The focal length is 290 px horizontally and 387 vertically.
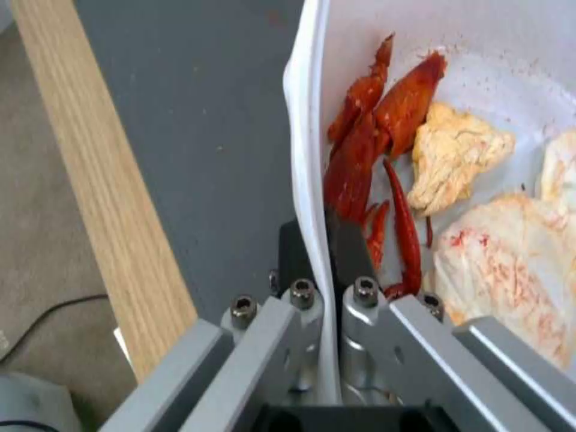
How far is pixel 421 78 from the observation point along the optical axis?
16.1cm

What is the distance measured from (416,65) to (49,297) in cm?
102.5

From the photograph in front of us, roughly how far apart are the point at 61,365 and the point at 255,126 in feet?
2.922

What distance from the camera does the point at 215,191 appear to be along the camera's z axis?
180mm

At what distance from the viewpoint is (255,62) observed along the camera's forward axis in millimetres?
213

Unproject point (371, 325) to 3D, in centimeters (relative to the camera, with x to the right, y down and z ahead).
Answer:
(2.5, 2.5, 8.9)

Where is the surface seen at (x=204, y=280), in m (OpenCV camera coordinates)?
(-0.047, 0.027, 0.163)

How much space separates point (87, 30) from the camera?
0.652 feet

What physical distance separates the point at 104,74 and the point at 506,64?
250 mm

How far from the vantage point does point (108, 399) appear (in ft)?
2.512

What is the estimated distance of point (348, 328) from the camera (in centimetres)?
9.4

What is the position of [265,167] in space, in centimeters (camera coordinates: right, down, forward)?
(-1.5, -2.3, 18.9)

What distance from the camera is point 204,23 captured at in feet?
0.713

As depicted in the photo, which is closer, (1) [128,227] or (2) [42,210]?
(1) [128,227]

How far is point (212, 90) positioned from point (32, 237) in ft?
3.220

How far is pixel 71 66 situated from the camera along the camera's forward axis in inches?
7.37

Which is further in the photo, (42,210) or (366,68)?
(42,210)

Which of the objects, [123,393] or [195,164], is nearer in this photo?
[195,164]

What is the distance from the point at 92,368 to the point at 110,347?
0.055m

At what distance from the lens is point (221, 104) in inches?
7.82
